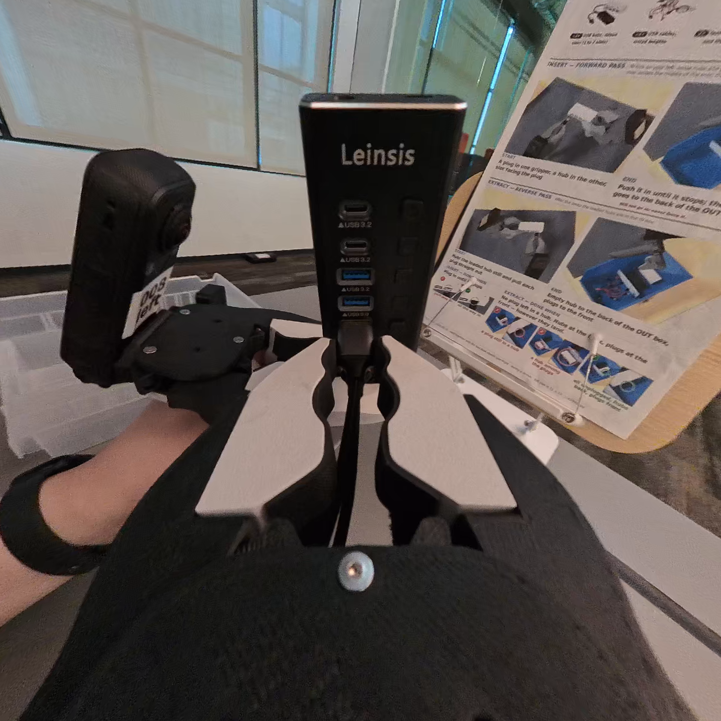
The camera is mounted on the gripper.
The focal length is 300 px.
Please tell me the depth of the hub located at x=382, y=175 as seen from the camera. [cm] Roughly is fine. Somewhere near 10 centimetres.
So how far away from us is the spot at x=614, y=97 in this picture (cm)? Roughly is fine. About 31 centimetres from the camera.
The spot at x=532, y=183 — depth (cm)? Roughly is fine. Somewhere near 35 centimetres.
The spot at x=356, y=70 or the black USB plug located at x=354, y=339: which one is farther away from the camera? My answer is the spot at x=356, y=70.
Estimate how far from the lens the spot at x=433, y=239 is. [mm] 118 millimetres.
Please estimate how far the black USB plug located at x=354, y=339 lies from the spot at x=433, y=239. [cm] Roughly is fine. Roughly 5 centimetres.
